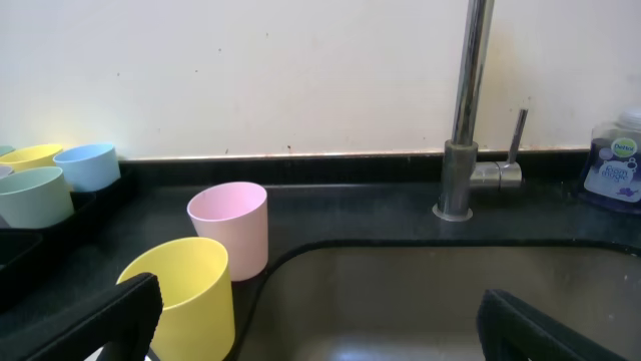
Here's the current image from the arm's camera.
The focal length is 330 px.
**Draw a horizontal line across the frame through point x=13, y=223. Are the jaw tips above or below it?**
below

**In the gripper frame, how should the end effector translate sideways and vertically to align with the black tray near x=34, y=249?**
left by 12.2 inches; down by 5.9 inches

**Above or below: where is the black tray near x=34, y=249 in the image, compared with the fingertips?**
above

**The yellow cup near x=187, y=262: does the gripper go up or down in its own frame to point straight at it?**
down

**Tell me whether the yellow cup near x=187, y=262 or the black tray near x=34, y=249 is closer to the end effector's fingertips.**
the yellow cup

